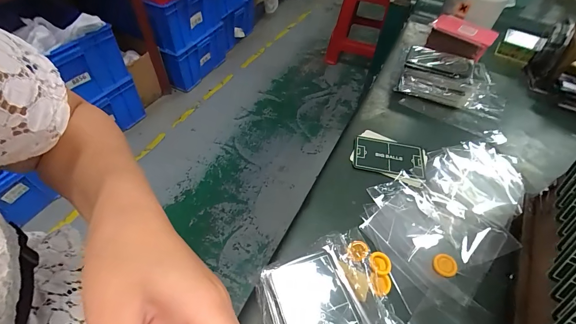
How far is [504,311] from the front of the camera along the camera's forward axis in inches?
9.62

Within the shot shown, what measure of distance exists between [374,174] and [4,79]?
12.70 inches

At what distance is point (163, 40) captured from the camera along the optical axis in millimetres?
1366

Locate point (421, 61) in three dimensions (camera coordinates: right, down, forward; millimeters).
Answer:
(195, -147, 422)

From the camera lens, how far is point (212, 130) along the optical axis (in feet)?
4.742

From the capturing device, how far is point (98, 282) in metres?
0.136

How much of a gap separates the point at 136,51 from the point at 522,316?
165.3cm

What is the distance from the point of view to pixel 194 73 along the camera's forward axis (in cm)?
158.9

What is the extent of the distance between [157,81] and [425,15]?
1.327m

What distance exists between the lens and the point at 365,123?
0.389 metres

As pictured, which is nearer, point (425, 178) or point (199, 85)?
point (425, 178)

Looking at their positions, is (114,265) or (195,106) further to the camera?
(195,106)

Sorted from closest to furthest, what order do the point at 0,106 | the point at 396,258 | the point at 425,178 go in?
the point at 0,106
the point at 396,258
the point at 425,178

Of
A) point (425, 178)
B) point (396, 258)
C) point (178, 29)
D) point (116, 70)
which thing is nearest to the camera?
point (396, 258)

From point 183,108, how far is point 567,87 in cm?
151.1

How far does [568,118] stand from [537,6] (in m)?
0.342

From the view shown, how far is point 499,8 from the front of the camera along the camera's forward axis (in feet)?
1.627

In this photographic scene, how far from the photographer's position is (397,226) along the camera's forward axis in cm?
29.2

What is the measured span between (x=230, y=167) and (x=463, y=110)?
39.17 inches

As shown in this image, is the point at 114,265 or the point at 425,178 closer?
the point at 114,265

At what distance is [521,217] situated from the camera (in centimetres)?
29.1

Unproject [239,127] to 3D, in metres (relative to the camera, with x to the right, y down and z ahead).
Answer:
(-0.247, -0.174, 1.456)

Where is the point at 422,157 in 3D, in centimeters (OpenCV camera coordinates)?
(16.4, -0.5, 35.2)
